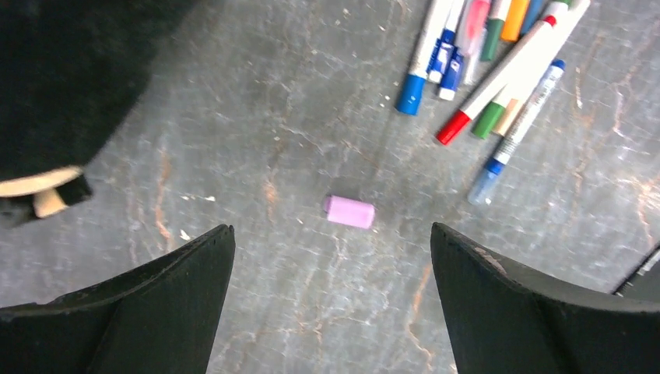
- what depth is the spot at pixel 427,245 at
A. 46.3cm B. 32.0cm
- B.
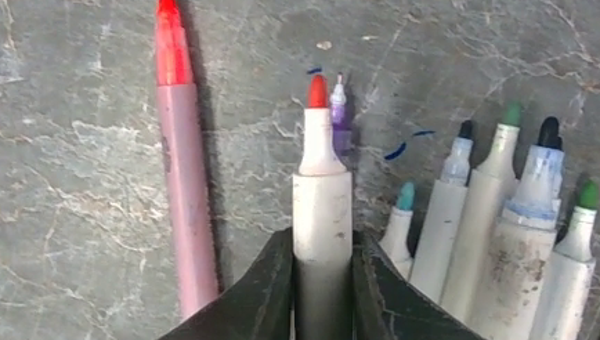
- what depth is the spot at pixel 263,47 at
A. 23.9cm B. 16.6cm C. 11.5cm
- B.
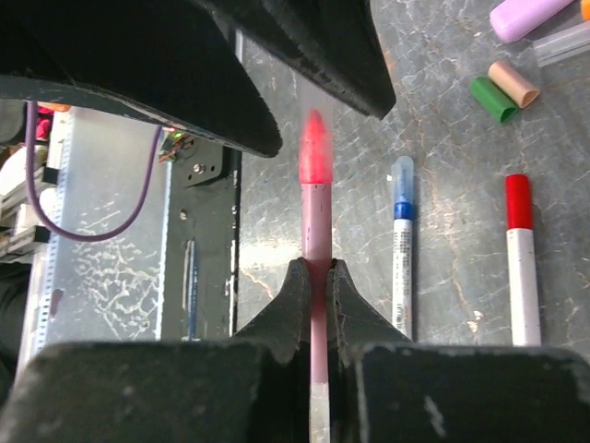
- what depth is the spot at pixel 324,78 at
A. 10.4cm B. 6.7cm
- A.
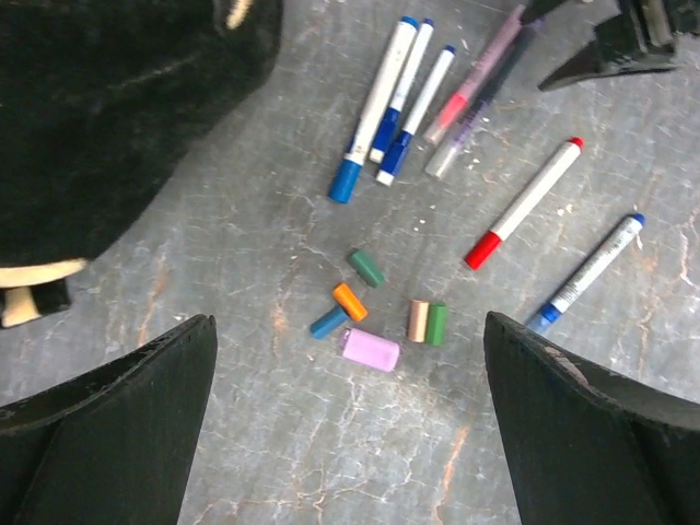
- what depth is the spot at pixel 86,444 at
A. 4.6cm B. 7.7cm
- B.
